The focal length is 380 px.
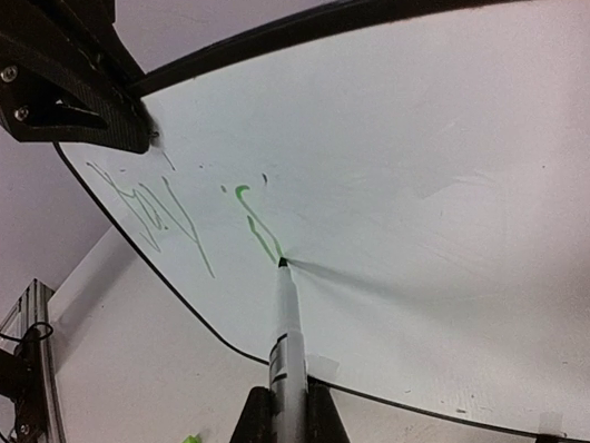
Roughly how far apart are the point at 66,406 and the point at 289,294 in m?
0.44

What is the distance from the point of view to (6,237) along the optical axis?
502mm

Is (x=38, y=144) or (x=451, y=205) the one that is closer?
(x=451, y=205)

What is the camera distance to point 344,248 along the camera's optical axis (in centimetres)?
12.0

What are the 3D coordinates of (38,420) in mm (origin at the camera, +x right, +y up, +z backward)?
(-322, -255, -365)

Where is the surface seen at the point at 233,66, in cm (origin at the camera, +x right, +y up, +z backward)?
(-1.5, 3.7, -8.6)

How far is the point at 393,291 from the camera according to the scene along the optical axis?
12.4 centimetres

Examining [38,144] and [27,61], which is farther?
[38,144]

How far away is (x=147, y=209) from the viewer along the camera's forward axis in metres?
0.18

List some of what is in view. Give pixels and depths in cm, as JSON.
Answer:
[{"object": "single marker", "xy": [287, 351], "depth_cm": 10.2}]

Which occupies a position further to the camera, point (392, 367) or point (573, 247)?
point (392, 367)

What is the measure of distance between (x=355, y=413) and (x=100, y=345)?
1.092 feet

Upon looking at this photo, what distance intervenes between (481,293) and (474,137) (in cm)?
5.4

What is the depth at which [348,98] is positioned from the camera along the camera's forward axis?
3.04 inches

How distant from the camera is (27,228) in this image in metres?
0.52

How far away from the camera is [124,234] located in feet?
0.73

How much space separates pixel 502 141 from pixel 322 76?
0.04 meters

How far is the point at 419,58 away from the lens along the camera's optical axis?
62mm
